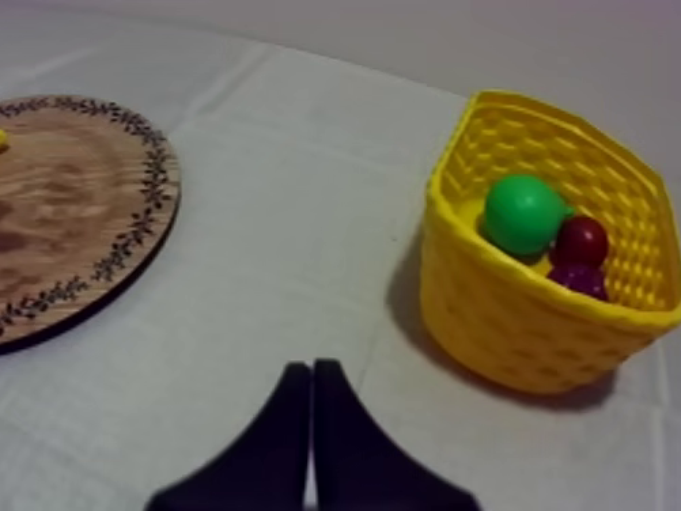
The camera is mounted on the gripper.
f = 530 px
how far away is the surface at [295, 133] from the camera in this shot
I need it in mm. Return JSON. -> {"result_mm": 493}
How far is the surface at [510, 421] from me, looking through this camera? I need it in mm. Return JSON. -> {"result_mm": 311}
Camera-to-surface at [594, 371] range? I need it in mm. Return JSON. -> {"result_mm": 293}
